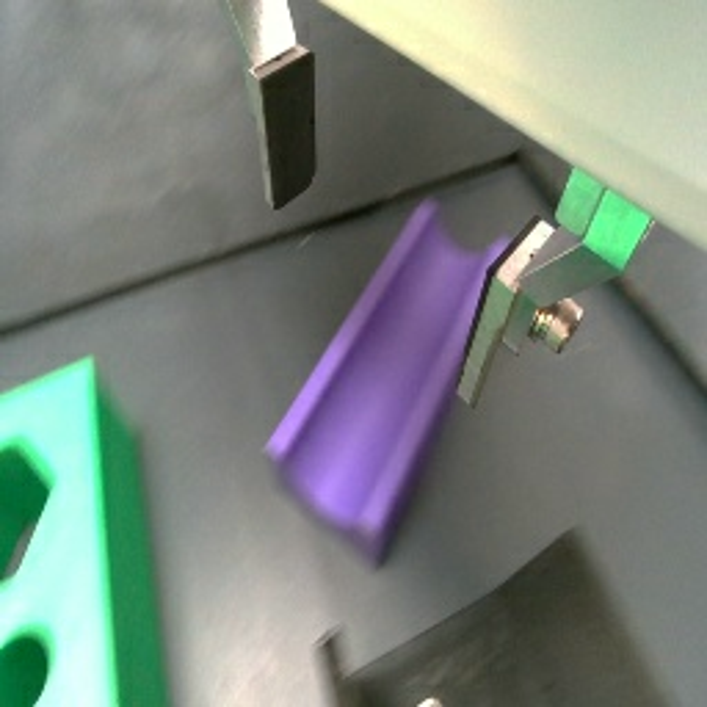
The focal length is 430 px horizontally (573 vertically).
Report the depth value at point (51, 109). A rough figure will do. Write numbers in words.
Twenty-six centimetres.
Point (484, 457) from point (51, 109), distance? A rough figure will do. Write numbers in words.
Twenty-nine centimetres.
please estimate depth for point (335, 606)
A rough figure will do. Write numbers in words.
Nineteen centimetres.
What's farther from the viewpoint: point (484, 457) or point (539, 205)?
Point (539, 205).
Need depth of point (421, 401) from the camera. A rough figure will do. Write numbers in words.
Twenty centimetres.
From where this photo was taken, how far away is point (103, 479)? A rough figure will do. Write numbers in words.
Eighteen centimetres.
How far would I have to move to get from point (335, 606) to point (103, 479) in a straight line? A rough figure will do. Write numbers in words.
Eleven centimetres.
